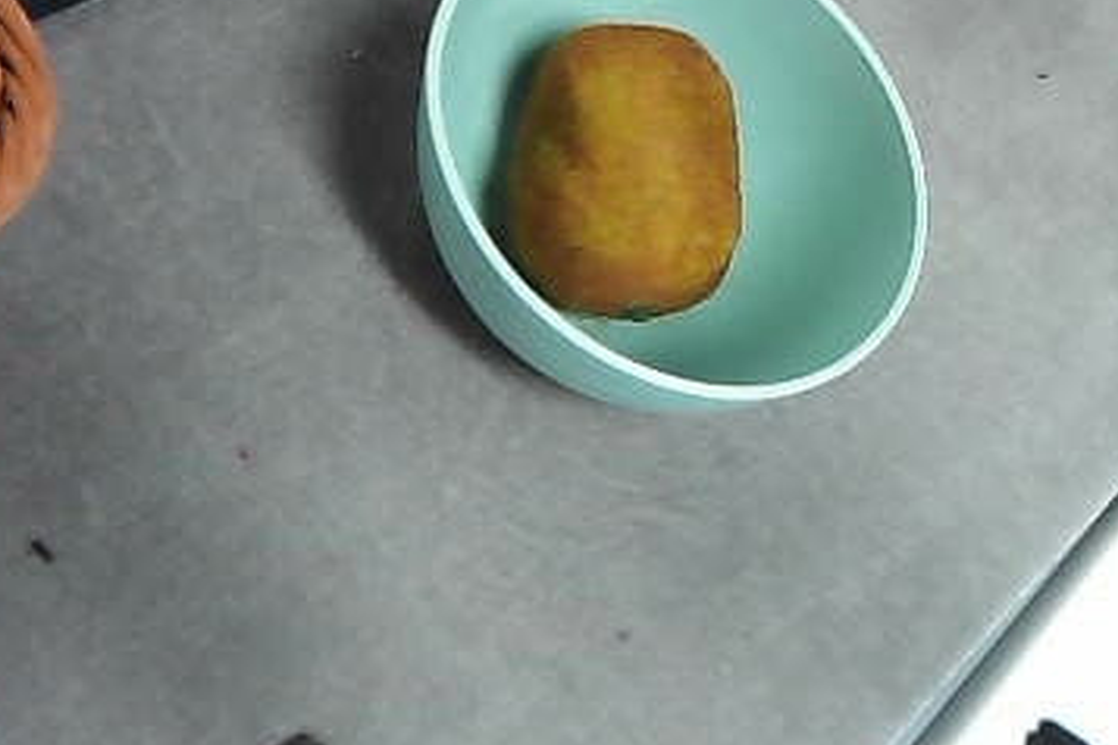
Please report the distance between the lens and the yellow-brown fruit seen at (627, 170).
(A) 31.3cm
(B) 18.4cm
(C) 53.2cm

(A) 31.3cm

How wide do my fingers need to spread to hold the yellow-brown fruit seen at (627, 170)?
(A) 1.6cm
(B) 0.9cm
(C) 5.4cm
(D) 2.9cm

(C) 5.4cm

